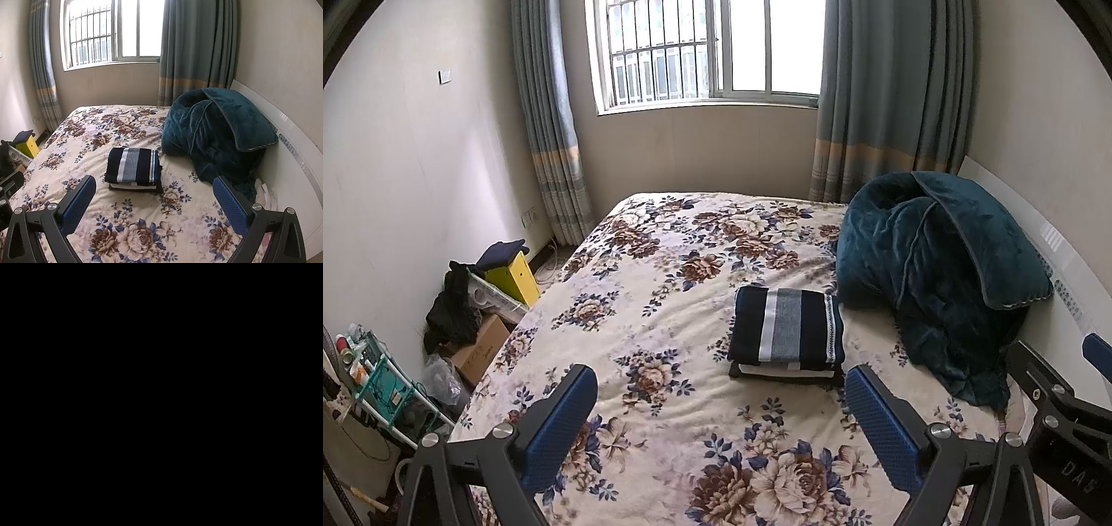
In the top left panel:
Checking: how far is the folded striped garment at column 133, row 168 from my camera right now? I need it in inches. Roughly is fine. 26 inches
If I'm looking through this camera, how far away is point column 117, row 177? I need it in inches. Roughly is fine. 25 inches
Is point column 192, row 61 or is the floral bedspread at column 132, row 221 the farther one from the camera? Point column 192, row 61
